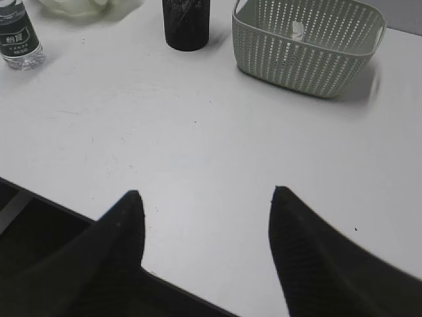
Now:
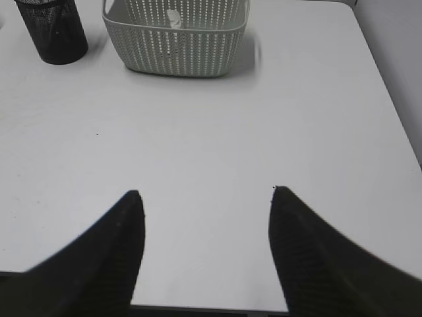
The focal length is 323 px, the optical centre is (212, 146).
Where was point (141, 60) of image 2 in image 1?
[254, 64]
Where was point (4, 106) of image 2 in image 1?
[125, 76]
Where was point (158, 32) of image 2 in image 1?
[280, 41]
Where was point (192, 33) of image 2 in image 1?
[314, 49]
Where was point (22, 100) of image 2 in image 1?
[140, 74]
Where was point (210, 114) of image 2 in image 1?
[307, 134]
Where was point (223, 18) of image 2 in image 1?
[349, 40]
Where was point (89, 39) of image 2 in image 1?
[211, 33]
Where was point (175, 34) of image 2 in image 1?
[296, 46]
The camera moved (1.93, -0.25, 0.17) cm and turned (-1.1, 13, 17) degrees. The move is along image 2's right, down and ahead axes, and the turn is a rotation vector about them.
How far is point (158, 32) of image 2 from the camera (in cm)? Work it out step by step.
Match in image 1: (280, 41)
Lens distortion: small
Corrected for the turn = (280, 41) rotated by (1.1, -13, -17) degrees = (173, 31)
Shift in x = 173 − 158 = 15 px
Pixels from centre = 173 − 212 = -39 px
Depth = (focal length × move right − pixels from centre × move ahead) ÷ shift = (323 × 1.93 − (-39) × 0.17) ÷ 15 = (623.39 − (-6.63)) ÷ 15 = 630.02 ÷ 15 = 42.0 cm
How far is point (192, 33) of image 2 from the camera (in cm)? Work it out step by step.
Match in image 1: (314, 49)
Lens distortion: small
Corrected for the turn = (314, 49) rotated by (1.1, -13, -17) degrees = (207, 31)
Shift in x = 207 − 192 = 15 px
Pixels from centre = 207 − 212 = -5 px
Depth = (focal length × move right − pixels from centre × move ahead) ÷ shift = (323 × 1.93 − (-5) × 0.17) ÷ 15 = (623.39 − (-0.85)) ÷ 15 = 624.24 ÷ 15 = 41.6 cm
